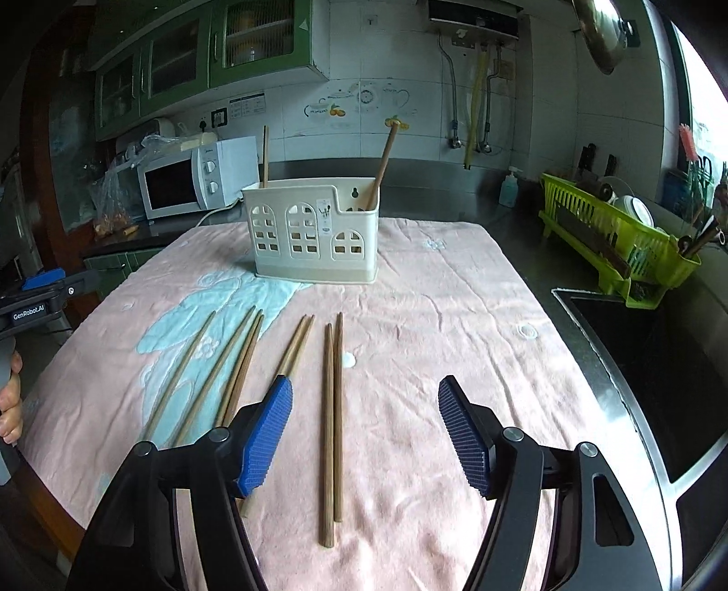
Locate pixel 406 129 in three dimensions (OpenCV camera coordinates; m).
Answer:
(0.174, -0.731, 0.960)

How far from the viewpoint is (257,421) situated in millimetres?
81

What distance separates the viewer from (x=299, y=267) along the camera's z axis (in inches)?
15.70

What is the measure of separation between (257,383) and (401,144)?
1.088m

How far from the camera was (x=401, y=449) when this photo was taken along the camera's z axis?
20.3cm

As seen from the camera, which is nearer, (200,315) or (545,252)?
(200,315)

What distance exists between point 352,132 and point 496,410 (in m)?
1.128

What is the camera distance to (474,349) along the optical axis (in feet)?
0.963

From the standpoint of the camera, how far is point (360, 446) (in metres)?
0.207

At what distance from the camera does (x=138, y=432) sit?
0.193m

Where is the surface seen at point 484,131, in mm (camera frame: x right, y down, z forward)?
(495, -729, 898)

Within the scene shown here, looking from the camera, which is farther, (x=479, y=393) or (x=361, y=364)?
(x=361, y=364)

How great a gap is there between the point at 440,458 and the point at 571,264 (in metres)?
0.601

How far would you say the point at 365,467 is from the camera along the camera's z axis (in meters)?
0.192

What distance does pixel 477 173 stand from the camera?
1019 millimetres

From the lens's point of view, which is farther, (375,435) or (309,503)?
(375,435)

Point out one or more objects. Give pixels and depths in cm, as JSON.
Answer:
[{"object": "cream plastic holder", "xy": [314, 237], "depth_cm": 37.0}, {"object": "pink towel", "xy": [455, 318], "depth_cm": 33.5}]

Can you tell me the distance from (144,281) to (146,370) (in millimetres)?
276
